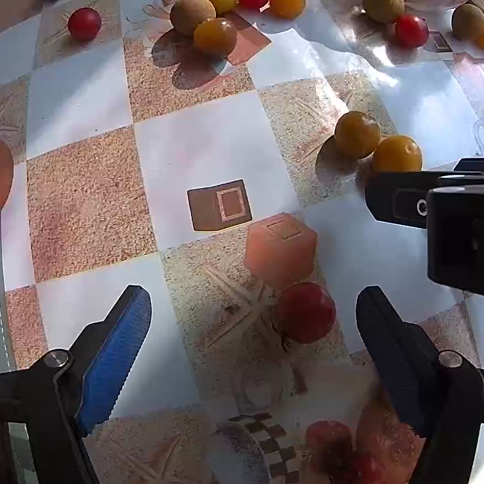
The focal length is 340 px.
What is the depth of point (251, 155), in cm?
15.4
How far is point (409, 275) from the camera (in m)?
0.138
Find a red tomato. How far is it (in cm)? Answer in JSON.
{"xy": [85, 23], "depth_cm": 16.6}
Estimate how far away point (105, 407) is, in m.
0.068
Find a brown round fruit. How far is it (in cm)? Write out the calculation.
Position in the image: (358, 132)
Opposite edges: (336, 125), (377, 146)
Apparent size = √((377 − 336)² + (146 − 125)²) = 46 px
Actual size ≈ 2.0 cm
Distance = focal length × actual size ÷ apparent size = 340 × 2.0 ÷ 46 = 14.8 cm
